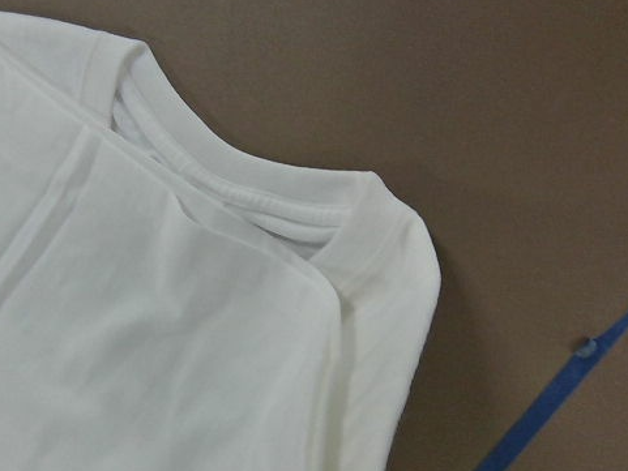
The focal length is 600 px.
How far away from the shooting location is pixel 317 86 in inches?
11.97

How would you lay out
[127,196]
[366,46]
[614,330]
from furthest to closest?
[127,196] → [366,46] → [614,330]

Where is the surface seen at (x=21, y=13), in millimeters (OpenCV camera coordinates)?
(-166, -126, 336)

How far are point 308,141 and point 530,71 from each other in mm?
108

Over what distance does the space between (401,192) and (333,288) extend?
5.8cm

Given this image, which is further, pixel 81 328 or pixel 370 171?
pixel 81 328

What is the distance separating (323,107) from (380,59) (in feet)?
0.118

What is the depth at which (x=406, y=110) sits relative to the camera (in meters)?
0.296

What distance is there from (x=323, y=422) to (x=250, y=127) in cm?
15.6

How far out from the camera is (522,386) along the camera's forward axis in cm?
28.7

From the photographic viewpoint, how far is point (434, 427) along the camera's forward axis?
29.5cm

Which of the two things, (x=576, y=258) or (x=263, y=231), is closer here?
(x=576, y=258)

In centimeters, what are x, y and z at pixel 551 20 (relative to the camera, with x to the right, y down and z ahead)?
(10.8, -9.8, 28.2)

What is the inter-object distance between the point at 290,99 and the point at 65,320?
0.573ft

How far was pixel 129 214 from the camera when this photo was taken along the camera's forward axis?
0.322 metres

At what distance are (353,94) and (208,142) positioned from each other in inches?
3.11

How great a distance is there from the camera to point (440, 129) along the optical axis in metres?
0.293

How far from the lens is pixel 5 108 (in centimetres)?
33.6

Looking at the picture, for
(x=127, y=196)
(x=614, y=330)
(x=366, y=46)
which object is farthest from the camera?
(x=127, y=196)

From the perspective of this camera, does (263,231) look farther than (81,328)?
No

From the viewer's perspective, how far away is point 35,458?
333 millimetres

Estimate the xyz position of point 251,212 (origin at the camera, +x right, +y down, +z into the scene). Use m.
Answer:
(-0.032, -0.012, 0.310)

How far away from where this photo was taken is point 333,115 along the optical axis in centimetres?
30.2
